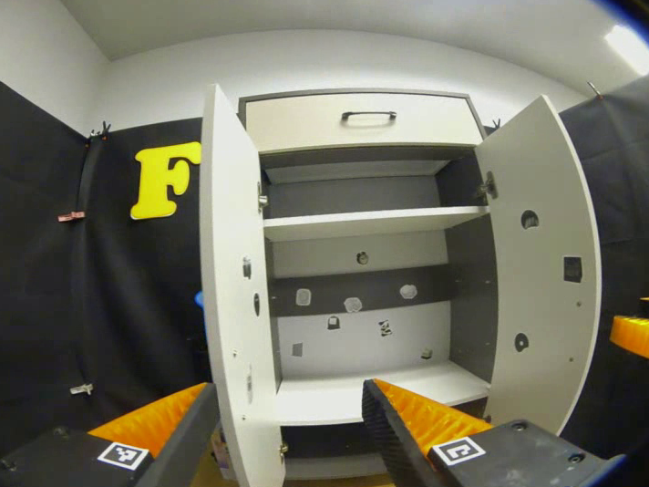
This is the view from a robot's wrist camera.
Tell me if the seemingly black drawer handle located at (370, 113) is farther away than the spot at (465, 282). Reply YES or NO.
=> NO
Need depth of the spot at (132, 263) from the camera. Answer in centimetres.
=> About 86.1 centimetres.
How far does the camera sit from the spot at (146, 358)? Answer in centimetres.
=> Roughly 82.1 centimetres from the viewpoint.
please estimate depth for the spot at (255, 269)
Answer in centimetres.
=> That's 45.1 centimetres.
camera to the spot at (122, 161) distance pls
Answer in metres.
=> About 0.920 metres from the camera.
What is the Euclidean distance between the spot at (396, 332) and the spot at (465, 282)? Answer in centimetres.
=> The distance is about 26.2 centimetres.
